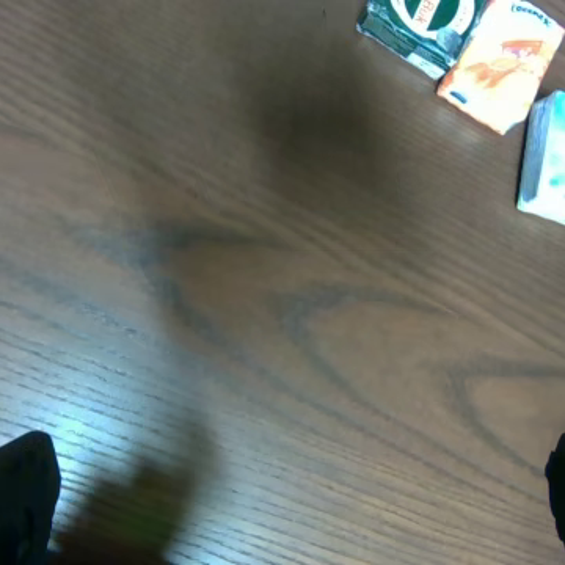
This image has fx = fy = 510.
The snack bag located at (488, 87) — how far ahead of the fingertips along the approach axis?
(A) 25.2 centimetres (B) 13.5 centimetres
(A) 25.2 centimetres
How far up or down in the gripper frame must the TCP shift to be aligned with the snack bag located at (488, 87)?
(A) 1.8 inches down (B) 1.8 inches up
(B) 1.8 inches up
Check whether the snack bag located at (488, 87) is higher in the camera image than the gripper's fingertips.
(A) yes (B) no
(A) yes
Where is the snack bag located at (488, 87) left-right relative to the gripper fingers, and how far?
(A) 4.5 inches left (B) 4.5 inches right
(B) 4.5 inches right
